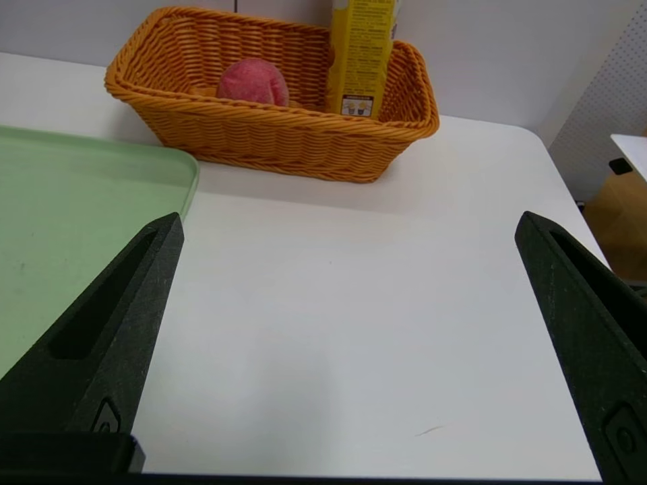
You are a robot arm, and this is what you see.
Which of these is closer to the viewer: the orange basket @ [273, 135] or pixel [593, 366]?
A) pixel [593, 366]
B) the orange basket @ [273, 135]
A)
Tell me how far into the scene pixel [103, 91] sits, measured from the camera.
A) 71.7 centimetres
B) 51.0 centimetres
B)
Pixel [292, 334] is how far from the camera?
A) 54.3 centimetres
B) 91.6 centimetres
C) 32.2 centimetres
C)
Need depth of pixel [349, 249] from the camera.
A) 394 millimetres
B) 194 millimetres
A)
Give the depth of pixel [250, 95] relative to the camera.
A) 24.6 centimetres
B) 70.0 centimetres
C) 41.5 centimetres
C)
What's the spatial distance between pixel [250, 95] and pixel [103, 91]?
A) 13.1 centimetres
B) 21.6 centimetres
B)
